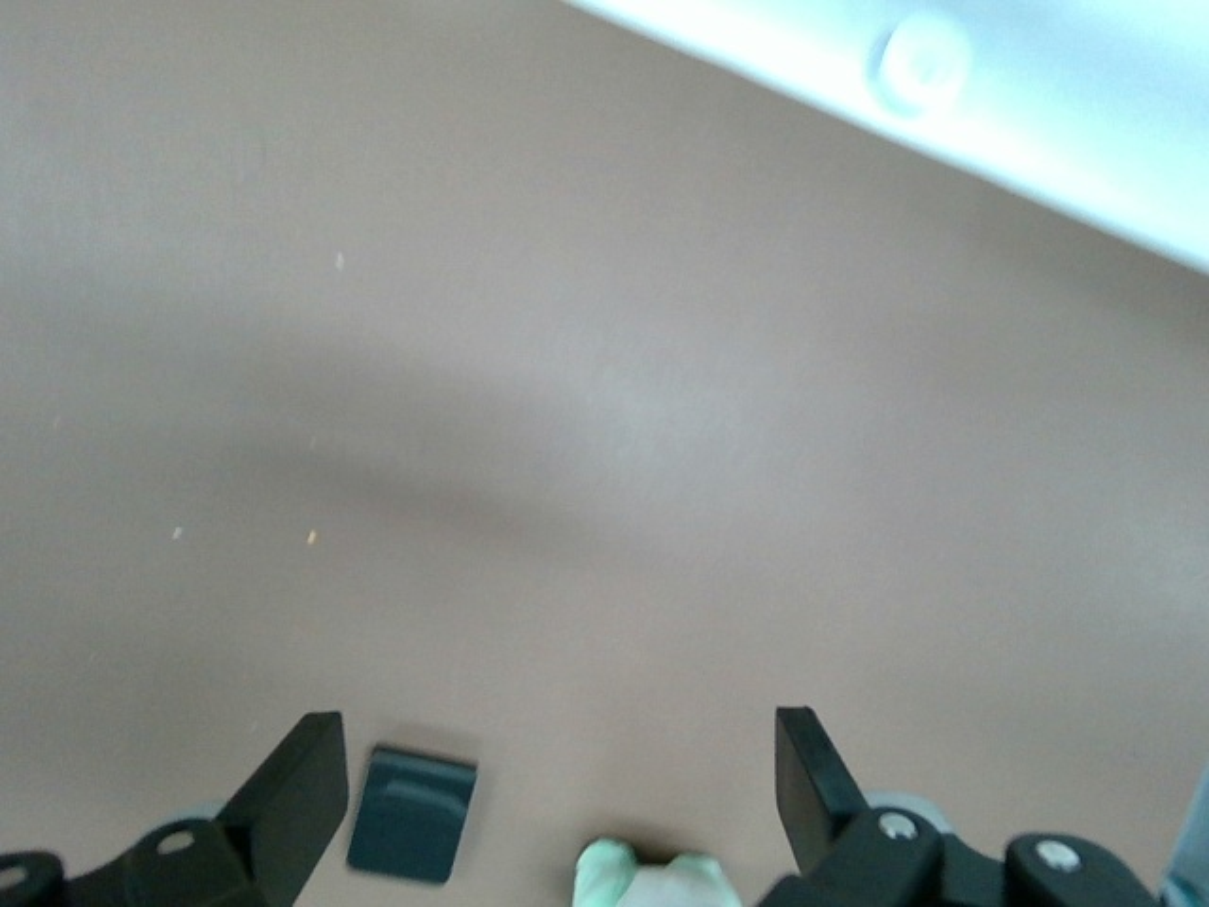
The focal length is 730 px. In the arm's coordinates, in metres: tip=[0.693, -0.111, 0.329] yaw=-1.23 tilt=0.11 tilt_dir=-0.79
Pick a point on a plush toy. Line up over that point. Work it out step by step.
Plush toy: at (611, 879)
Spot straight below the gripper: (540, 514)
Offset right in the image ≈ 0.040 m
Offset up in the image ≈ -0.233 m
Image right, in the arm's axes = (cos(yaw), sin(yaw)) = (cos(-1.23), sin(-1.23)) = (0.334, -0.942)
Image up, in the arm's axes = (-sin(yaw), cos(yaw)) = (0.942, 0.334)
Move = offset right × image right + offset up × image up = 0.040 × (0.334, -0.942) + (-0.233) × (0.942, 0.334) = (-0.206, -0.116) m
Goal = tip + move = (0.693, -0.111) + (-0.206, -0.116) = (0.487, -0.227) m
Distance to move = √((-0.206)² + (-0.116)²) = 0.236 m
Lined up before moving (within 0.02 m)? 0.236 ≥ 0.02, so no
